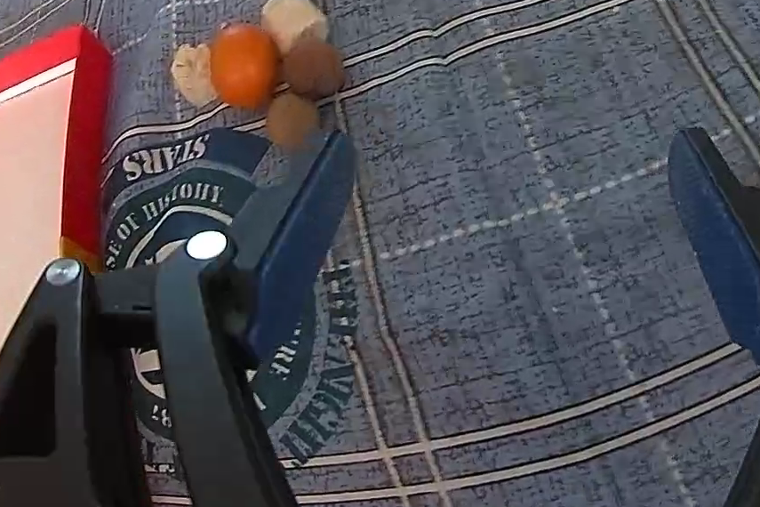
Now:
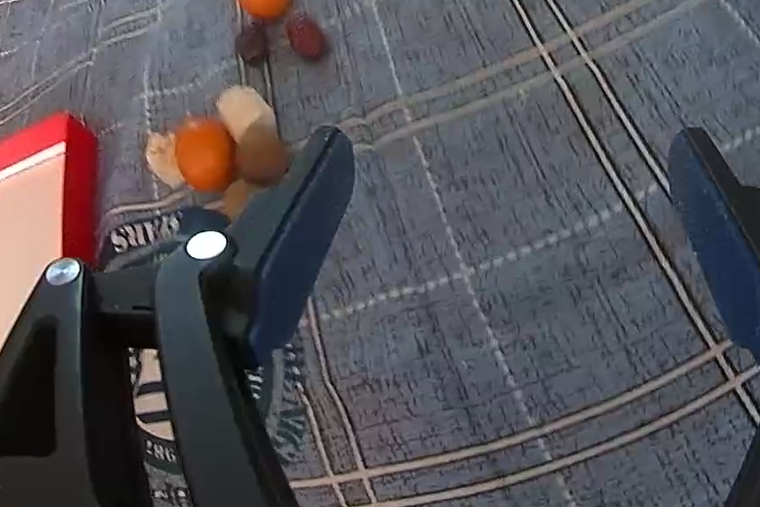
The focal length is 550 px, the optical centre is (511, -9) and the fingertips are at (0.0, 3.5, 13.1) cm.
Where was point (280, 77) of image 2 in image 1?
out of view
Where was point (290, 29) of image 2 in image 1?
out of view
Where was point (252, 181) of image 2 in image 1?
[301, 92]
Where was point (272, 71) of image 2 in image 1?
out of view
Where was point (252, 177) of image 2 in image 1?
[302, 87]
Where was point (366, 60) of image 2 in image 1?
out of view
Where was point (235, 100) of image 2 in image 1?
[284, 5]
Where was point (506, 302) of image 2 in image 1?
[604, 236]
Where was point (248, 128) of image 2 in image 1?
[299, 35]
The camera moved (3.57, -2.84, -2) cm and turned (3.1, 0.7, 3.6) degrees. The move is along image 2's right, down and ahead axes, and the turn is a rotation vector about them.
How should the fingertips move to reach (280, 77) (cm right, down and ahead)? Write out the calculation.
Same point in image 1: out of view, so can't triangulate
Depth by eye ≈ 27.0 cm
Right of the camera ≈ -12.2 cm
Down from the camera ≈ 4.6 cm
From the fingertips = (right, down, depth) - fingertips = (-12.2, 4.6, 27.0) - (0.0, 3.5, 13.1) = (-12.2, 1.1, 13.9) cm
Between the fingers? no
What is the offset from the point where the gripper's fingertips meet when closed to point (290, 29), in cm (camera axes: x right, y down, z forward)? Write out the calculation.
Same point in image 1: out of view, so can't triangulate
Depth by eye ≈ 27.2 cm
Right of the camera ≈ -11.6 cm
Down from the camera ≈ 2.0 cm
From the fingertips = (right, down, depth) - fingertips = (-11.6, 2.0, 27.2) - (0.0, 3.5, 13.1) = (-11.6, -1.5, 14.1) cm
Between the fingers? no
